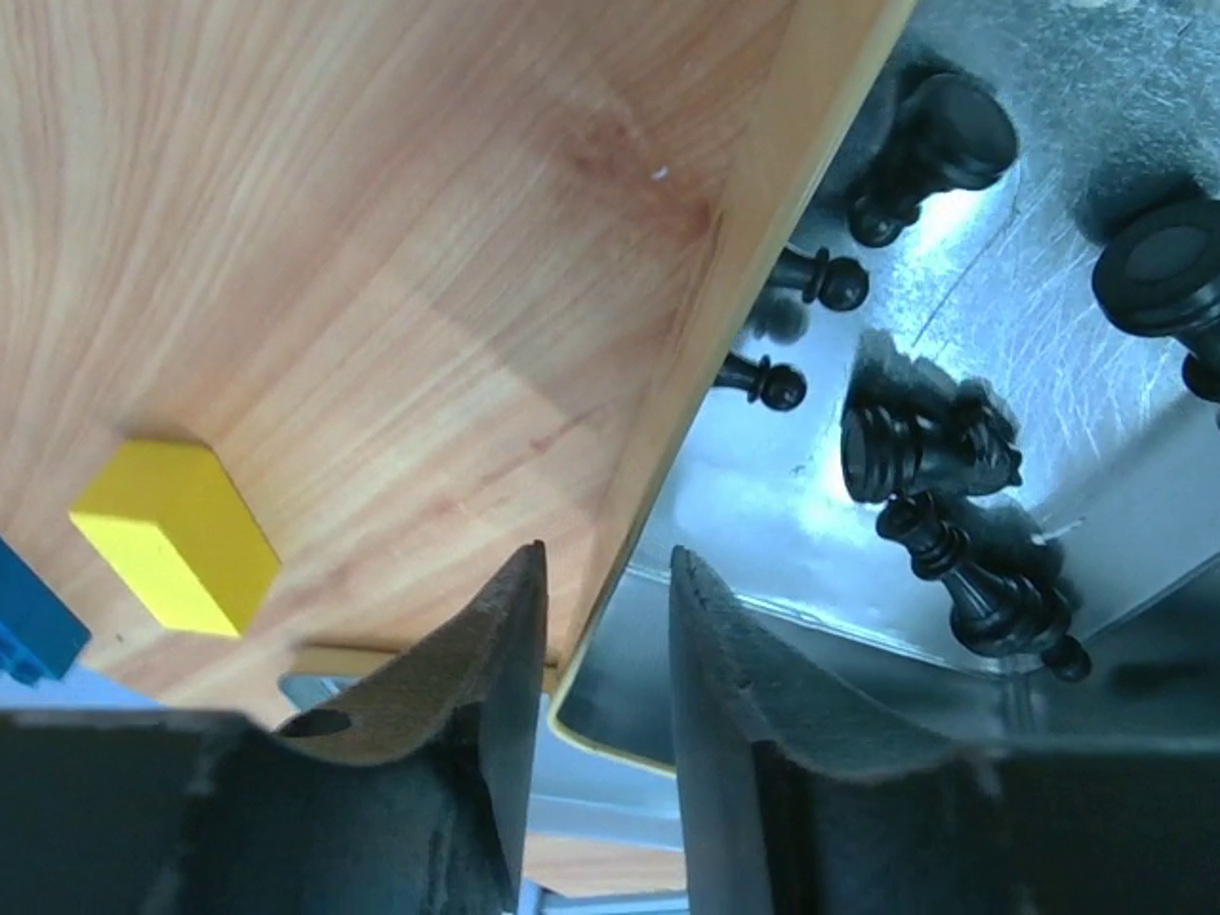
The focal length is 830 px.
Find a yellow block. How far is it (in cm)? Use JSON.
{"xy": [159, 513], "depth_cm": 19.0}
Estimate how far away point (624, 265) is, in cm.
14.1
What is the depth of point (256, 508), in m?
0.22
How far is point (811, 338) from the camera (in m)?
0.14
